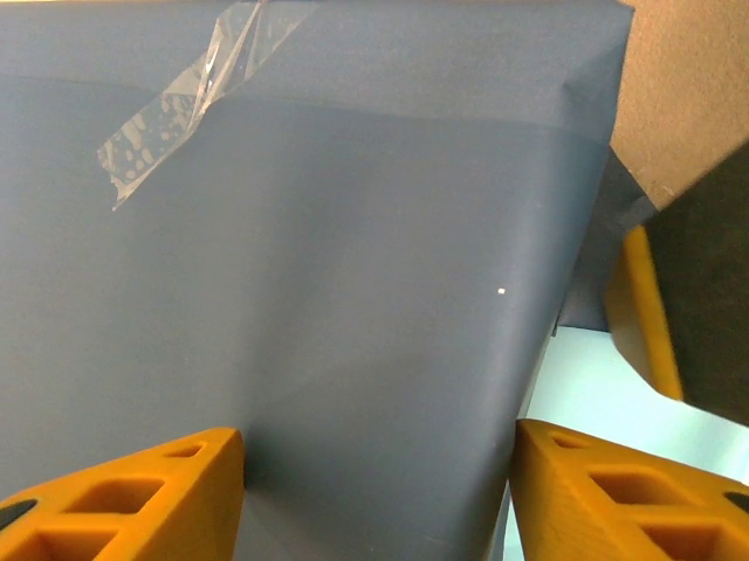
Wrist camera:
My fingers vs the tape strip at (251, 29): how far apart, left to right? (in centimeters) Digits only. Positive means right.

-2.5

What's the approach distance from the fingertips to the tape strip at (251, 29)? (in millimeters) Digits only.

33

